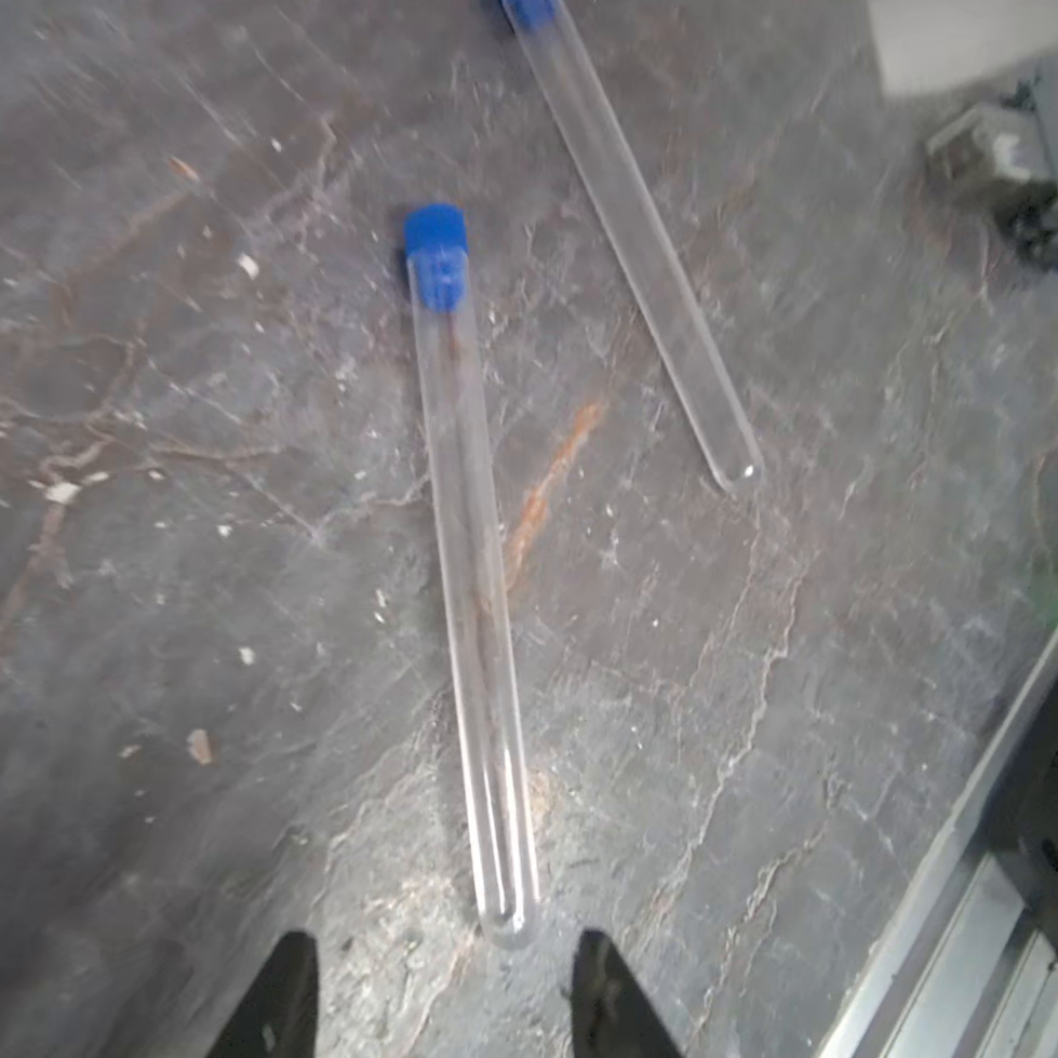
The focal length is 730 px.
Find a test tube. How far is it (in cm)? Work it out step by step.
Position in the image: (439, 253)
Edges: (433, 206), (512, 945)
Span in the image = √((512 − 433)² + (945 − 206)²) = 743 px
Physical span ≈ 16.1 cm
Distance = focal length × physical span ÷ span in the image = 730 × 16.1 ÷ 743 = 15.8 cm
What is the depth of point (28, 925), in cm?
12.7
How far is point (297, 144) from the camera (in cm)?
17.6
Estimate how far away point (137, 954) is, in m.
0.13
